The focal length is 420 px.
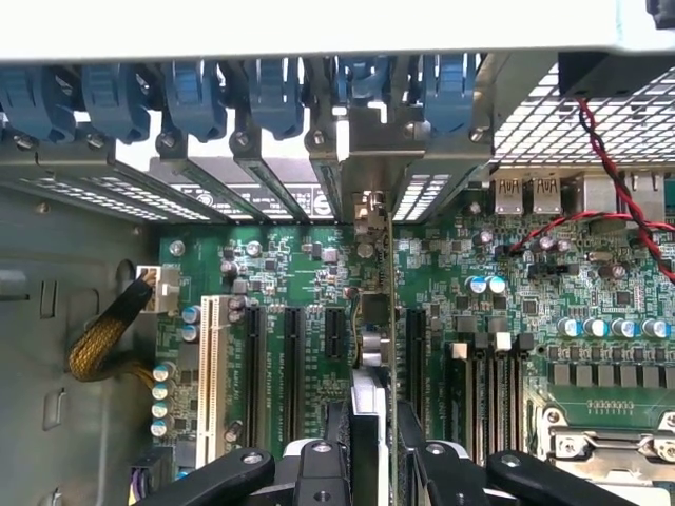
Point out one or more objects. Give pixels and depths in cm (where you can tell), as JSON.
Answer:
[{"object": "gpu", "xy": [377, 348]}, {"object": "red-and-black twisted wire", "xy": [611, 172]}, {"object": "motherboard", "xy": [306, 264], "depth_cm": 21.8}]

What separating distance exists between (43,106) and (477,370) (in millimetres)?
197

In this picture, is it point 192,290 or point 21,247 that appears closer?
point 21,247

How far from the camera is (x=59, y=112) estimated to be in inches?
4.13

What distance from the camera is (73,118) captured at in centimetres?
10.9

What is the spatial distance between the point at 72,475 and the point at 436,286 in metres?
0.18

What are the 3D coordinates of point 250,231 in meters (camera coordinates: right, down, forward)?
(-0.046, -0.014, 0.221)

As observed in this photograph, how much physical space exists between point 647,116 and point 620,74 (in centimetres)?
6.6

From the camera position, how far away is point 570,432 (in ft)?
0.66

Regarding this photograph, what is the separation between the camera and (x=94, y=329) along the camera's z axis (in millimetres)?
153

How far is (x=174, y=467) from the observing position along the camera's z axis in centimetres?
21.0

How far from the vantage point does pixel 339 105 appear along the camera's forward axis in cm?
10.8

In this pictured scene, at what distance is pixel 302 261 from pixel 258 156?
111mm

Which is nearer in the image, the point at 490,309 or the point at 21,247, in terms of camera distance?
the point at 21,247

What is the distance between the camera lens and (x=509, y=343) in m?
0.19

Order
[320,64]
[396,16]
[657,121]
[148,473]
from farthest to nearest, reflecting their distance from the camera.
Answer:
[148,473] → [657,121] → [320,64] → [396,16]

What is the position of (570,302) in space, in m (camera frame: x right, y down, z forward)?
(0.118, 0.022, 0.208)

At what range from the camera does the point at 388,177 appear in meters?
0.13
